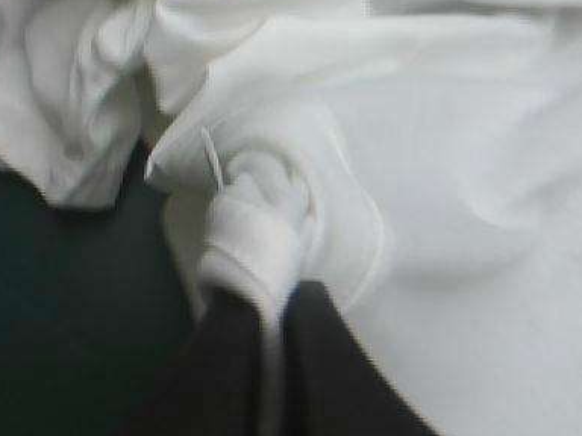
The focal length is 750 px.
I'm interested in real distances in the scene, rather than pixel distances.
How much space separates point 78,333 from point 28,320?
0.073ft

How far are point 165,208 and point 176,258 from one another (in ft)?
0.077

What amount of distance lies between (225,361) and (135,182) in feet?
0.867

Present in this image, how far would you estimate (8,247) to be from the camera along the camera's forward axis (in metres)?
0.334

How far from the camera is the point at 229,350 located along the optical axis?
0.095 meters

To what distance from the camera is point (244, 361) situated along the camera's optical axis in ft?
0.305

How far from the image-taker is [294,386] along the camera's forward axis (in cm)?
9.5

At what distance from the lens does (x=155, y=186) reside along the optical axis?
0.344 metres

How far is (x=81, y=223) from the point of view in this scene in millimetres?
340

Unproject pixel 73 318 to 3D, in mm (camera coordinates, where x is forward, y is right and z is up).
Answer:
(336, -96, -44)

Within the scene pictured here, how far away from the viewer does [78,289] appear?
33.7cm

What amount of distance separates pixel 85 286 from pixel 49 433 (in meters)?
0.062

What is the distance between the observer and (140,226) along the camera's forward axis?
34.4 cm

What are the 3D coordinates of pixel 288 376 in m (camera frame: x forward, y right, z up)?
(0.102, 0.000, -0.021)

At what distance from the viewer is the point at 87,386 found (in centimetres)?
33.4

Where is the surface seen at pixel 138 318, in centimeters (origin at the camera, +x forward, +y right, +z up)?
(34.0, -6.8, -4.5)
